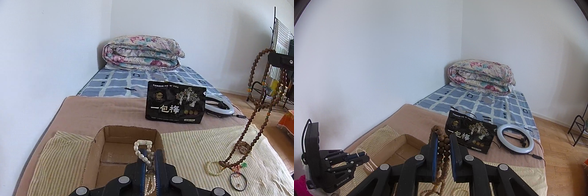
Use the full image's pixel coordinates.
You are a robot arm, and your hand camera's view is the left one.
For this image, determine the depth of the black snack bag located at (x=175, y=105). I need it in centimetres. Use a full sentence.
Measured from the camera, the black snack bag located at (x=175, y=105) is 52.0 cm away.

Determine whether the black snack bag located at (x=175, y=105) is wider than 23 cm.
no

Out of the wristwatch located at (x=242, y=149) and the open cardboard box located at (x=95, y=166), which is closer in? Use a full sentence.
Between the open cardboard box located at (x=95, y=166) and the wristwatch located at (x=242, y=149), the nearer to the camera turns out to be the open cardboard box.

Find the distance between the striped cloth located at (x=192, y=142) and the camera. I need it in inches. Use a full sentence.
The striped cloth located at (x=192, y=142) has a depth from the camera of 17.6 in.

